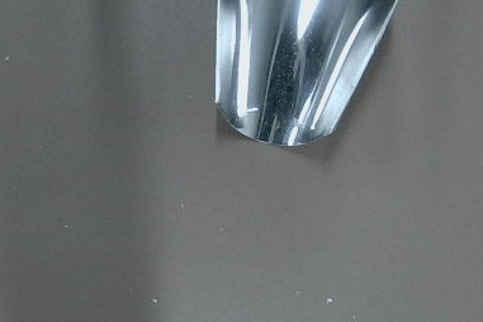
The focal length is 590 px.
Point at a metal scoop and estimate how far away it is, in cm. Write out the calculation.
Position in the image: (311, 20)
Opposite edges: (215, 25), (385, 30)
Size in the image = sqrt((385 - 215)**2 + (30 - 25)**2) = 170 px
True size ~ 9.2 cm
Depth = focal length * true size / size in the image = 590 * 9.2 / 170 = 31.9 cm
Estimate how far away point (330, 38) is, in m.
0.32
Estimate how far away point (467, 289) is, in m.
0.34
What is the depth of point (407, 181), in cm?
34.2
